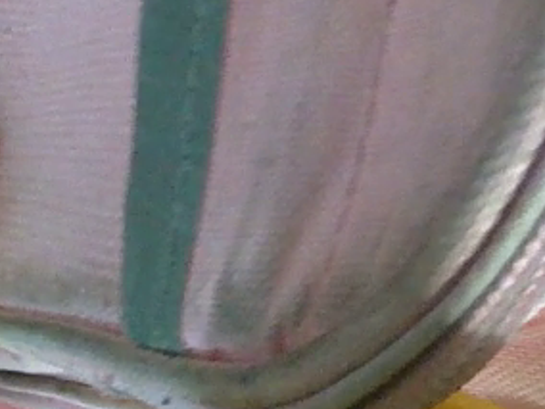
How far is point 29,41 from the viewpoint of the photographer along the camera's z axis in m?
0.134

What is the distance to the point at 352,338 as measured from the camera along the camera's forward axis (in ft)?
0.255

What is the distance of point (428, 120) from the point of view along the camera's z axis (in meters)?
0.080

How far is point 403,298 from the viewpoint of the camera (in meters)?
0.076

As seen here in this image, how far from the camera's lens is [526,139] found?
0.071 m

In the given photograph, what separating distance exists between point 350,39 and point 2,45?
0.078 m

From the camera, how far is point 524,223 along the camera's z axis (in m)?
0.072

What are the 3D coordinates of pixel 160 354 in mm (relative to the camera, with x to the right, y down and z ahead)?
(-14, 18, 98)

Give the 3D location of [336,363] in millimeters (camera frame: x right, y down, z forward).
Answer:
(7, 16, 78)

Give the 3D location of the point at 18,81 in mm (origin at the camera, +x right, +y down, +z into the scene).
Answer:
(-44, -22, 136)

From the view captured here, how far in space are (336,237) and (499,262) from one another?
2.0 cm

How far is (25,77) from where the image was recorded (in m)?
0.135

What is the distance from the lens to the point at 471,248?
0.241 ft

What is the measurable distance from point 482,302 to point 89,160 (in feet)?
0.232

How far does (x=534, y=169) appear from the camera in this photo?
7.1cm
